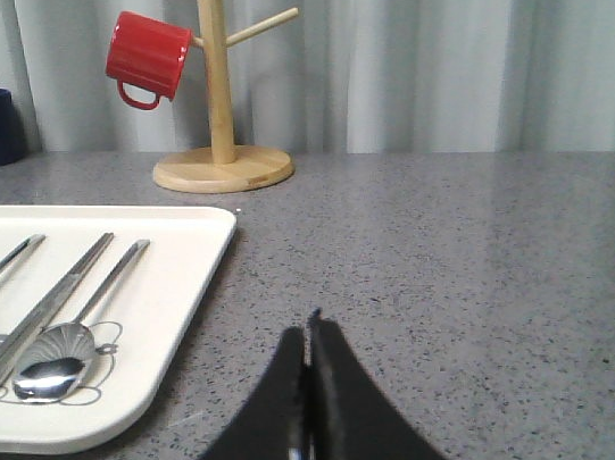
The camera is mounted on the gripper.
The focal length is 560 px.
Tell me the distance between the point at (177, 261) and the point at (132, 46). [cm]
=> Around 22.8 cm.
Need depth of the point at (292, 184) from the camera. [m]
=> Looks like 0.555 m.
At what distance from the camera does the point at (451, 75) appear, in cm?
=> Depth: 63.7 cm.
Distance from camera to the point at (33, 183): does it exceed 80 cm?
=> no
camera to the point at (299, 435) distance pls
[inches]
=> About 3.1 in.
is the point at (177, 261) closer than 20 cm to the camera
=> no
